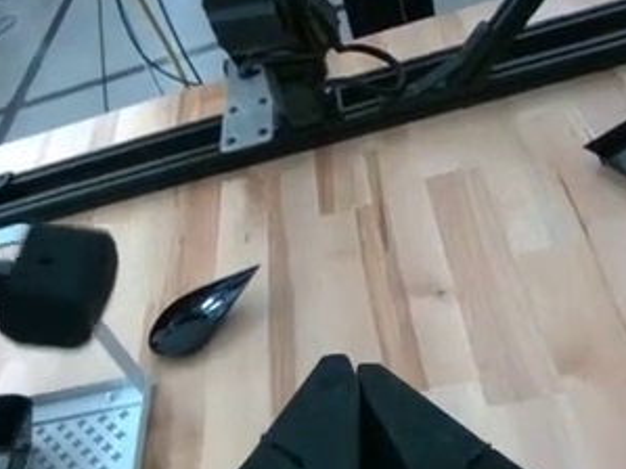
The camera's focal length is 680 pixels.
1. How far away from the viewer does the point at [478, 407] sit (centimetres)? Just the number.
38.3
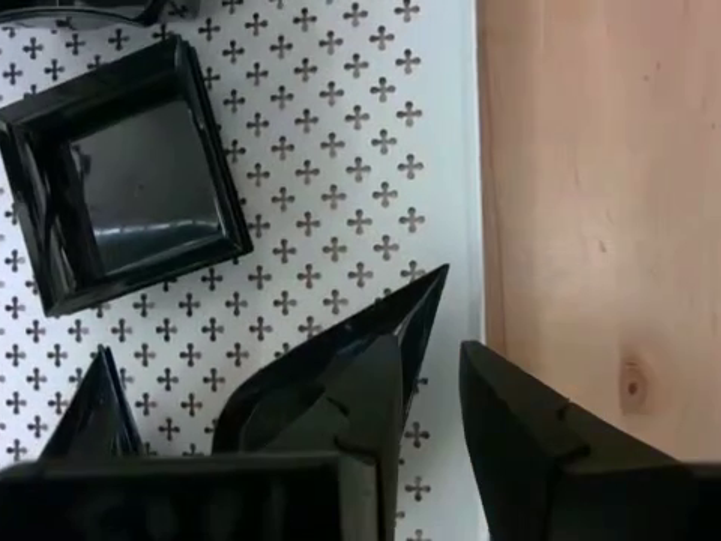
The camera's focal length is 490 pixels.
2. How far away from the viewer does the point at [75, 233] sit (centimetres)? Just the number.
15.4
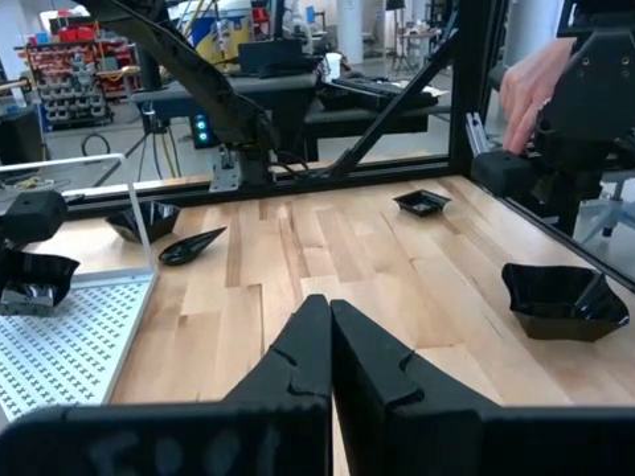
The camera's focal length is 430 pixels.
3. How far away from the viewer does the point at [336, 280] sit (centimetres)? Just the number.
47.3
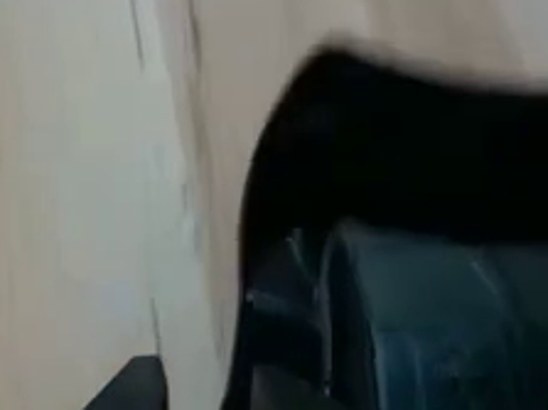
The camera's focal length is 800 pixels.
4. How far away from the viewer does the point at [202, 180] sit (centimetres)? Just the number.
16.5
